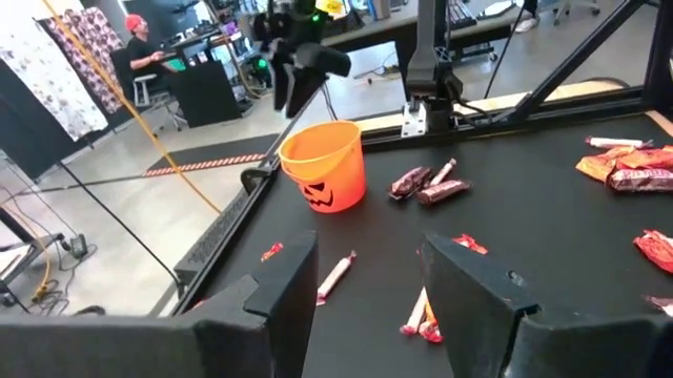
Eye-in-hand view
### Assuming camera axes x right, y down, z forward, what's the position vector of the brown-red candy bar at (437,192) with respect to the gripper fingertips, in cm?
[14.5, -1.8, 42.4]

